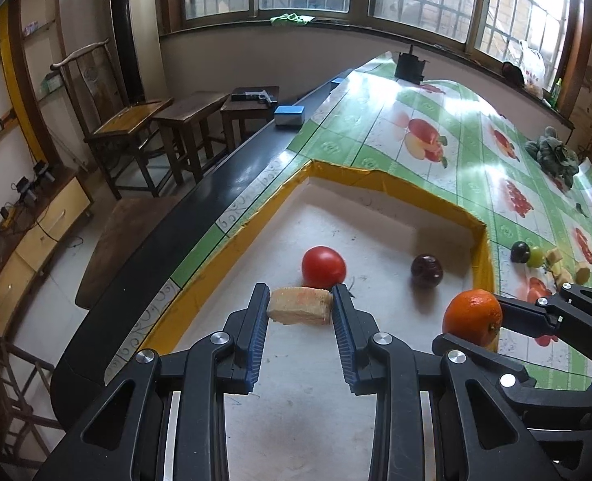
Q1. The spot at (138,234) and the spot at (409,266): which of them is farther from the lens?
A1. The spot at (138,234).

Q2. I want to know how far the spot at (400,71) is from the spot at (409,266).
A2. 16.8 in.

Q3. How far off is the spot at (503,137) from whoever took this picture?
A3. 15.3 in.

